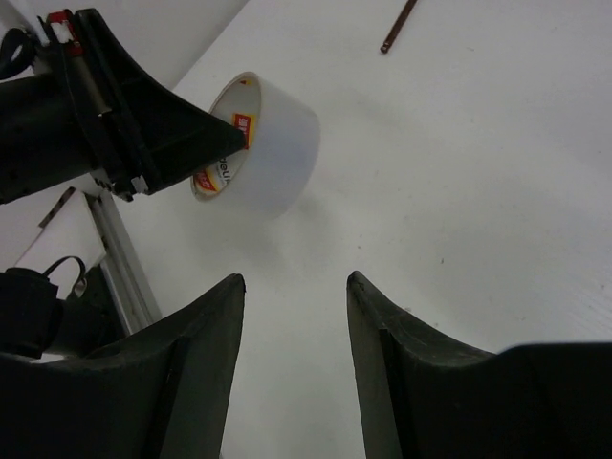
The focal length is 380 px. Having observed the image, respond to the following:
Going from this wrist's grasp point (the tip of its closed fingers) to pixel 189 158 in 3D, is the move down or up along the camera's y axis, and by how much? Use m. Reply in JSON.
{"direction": "up", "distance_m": 0.067}

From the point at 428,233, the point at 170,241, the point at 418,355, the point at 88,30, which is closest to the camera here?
the point at 418,355

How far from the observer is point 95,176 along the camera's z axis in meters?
0.234

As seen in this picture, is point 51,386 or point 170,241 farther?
point 170,241

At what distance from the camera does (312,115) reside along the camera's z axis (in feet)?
0.816

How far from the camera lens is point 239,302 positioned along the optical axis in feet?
0.457

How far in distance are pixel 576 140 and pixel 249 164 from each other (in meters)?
0.238

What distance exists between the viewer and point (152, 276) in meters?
0.466

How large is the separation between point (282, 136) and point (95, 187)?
20.87 inches

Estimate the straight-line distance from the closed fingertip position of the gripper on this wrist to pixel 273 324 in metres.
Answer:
0.213

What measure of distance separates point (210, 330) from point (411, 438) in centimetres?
5.6

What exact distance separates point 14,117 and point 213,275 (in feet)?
0.840

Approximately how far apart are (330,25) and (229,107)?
0.279 m

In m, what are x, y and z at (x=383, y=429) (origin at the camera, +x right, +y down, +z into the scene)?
(0.016, 0.042, 0.080)

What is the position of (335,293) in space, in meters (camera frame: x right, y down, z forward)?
(0.024, 0.053, 0.330)

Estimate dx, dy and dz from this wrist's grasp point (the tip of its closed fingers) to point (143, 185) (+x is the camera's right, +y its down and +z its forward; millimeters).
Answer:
(-89, -46, 66)

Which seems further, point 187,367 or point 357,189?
point 357,189

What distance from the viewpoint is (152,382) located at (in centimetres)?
6.3

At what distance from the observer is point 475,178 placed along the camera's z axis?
302mm

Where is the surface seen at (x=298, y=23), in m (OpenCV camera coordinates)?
(-0.012, -0.279, 0.502)

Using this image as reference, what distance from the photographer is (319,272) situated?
13.60 inches

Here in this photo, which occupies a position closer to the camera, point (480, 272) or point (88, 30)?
point (88, 30)

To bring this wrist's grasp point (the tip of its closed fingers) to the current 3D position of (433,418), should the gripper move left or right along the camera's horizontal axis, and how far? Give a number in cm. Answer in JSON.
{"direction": "right", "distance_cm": 2.4}

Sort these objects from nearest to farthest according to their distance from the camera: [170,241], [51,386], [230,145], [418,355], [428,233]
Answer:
[51,386]
[418,355]
[230,145]
[428,233]
[170,241]

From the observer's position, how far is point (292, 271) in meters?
0.362

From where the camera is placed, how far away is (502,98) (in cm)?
31.5

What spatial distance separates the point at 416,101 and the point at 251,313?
0.844 feet
